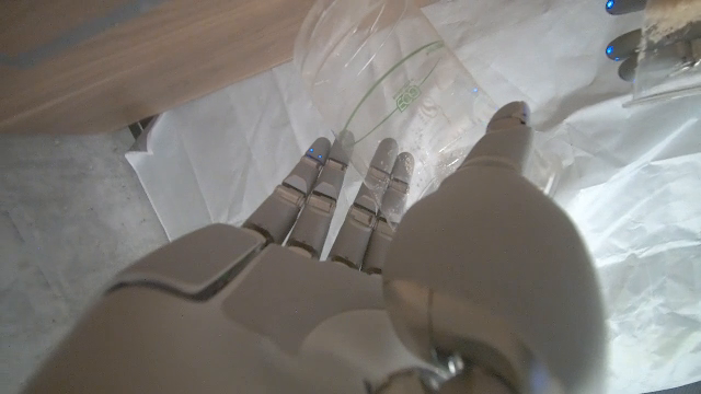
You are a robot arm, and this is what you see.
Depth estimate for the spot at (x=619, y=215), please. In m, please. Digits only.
0.469
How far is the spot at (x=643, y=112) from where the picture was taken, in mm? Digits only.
407
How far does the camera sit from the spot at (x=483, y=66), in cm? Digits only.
43.9
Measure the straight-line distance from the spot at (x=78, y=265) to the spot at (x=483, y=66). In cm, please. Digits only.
80.9
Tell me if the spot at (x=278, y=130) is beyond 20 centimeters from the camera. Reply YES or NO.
YES
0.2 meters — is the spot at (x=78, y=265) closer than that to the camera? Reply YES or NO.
NO
